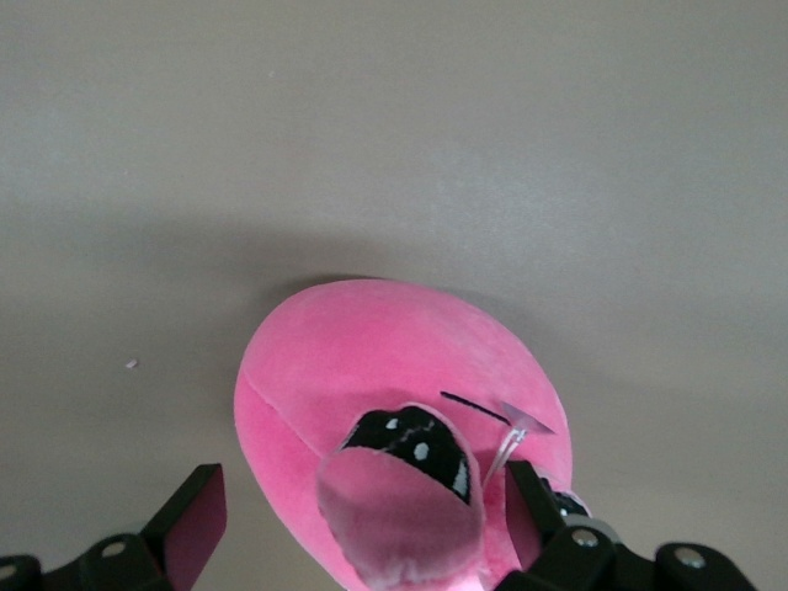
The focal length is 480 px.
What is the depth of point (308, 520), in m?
0.188
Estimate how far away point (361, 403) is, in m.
0.185
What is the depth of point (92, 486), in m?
0.324
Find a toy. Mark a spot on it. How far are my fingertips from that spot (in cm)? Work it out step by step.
Where the fingertips would meet: at (365, 470), depth ≈ 16.4 cm
Toy: at (387, 400), depth ≈ 18.3 cm
Ahead = object depth − fingertip depth = 18.3 − 16.4 = 1.9 cm
Right of the fingertips ≈ 0.7 cm
Down from the fingertips ≈ -2.0 cm
Distance = √(ahead² + right² + down²) = √(1.9² + 0.7² + (-2.0)²) = 2.8 cm
